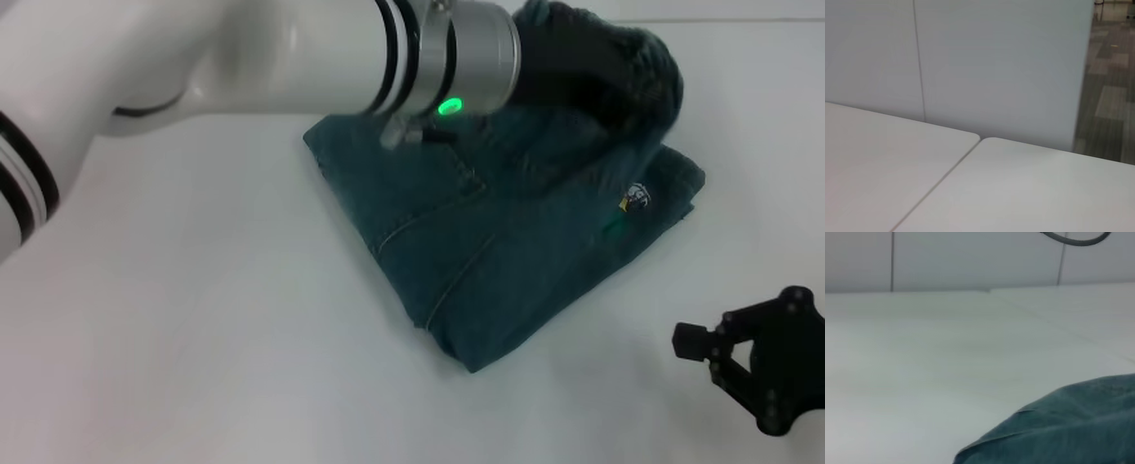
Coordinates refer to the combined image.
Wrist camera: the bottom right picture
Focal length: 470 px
What distance is there between the spot at pixel [937, 407] and the spot at pixel [964, 427] (centimeters)? Leave out the unit.
Answer:
4.5
What distance is there between the spot at pixel [895, 268] and the spot at pixel [854, 405] (centimeters)? Leave out the unit.
Answer:
46.8
What distance is there between the spot at pixel [1130, 269] and the spot at pixel [976, 274] (centimeters)? Leave out the unit.
Answer:
43.6
I'd like the distance from the camera to the spot at pixel [937, 407]. Give it in centimeters. Leave out the unit.
Answer:
46.2
Depth reading at the spot at pixel [1130, 269] (centimeters)? Leave out the unit.
Answer:
118.2
Let me know the depth of the spot at pixel [861, 261]. Give it in centimeters. Leave out the unit.
Answer:
83.8
Give me the range from the camera to the spot at pixel [895, 268]. Give it in centimeters. Leave out the unit.
Answer:
87.1
Find the depth of the spot at pixel [976, 274]. Give it in centimeters. Leave out the unit.
Answer:
95.6
